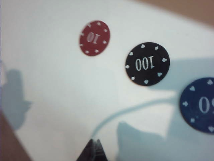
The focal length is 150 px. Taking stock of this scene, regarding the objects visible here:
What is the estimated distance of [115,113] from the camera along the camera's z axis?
0.461ft

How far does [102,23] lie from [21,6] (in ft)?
0.53

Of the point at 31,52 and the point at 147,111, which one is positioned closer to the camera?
the point at 147,111

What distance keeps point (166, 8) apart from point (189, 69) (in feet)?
0.19

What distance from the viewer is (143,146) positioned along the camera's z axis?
12.5 cm

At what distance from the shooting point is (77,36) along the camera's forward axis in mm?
176

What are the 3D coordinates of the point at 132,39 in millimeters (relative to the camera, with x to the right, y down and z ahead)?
(22, -38, 144)

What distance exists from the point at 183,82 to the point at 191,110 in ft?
0.07

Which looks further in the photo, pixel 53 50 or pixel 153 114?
pixel 53 50

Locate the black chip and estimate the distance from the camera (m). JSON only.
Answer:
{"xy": [147, 64], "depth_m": 0.133}

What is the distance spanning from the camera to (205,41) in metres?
0.12

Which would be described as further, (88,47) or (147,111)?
(88,47)

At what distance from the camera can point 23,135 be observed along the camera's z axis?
0.19m

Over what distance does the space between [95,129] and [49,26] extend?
14.5 cm

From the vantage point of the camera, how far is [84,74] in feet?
0.54

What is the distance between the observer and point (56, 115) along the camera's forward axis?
0.17m

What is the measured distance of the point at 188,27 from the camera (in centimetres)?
12.4

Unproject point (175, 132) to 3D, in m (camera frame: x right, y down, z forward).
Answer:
(0.051, 0.040, 0.116)
